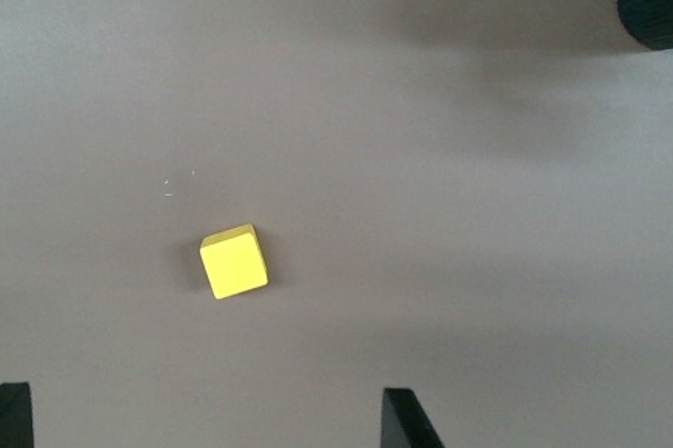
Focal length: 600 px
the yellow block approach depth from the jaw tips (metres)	0.360
